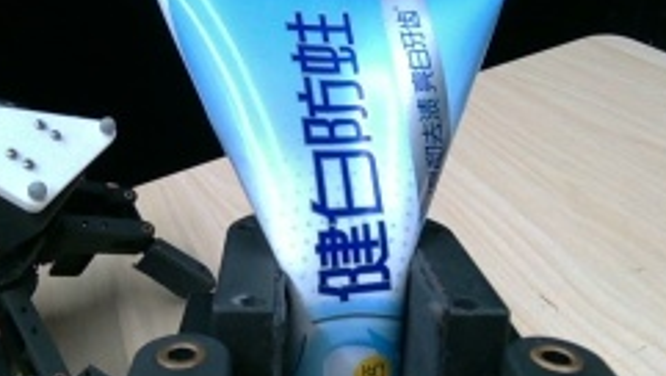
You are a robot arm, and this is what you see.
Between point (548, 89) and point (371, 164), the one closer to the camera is point (371, 164).
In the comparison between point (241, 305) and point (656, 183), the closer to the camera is point (241, 305).
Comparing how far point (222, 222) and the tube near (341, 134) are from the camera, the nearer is the tube near (341, 134).
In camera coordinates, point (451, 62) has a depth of 97mm.
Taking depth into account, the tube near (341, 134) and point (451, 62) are 22mm apart.
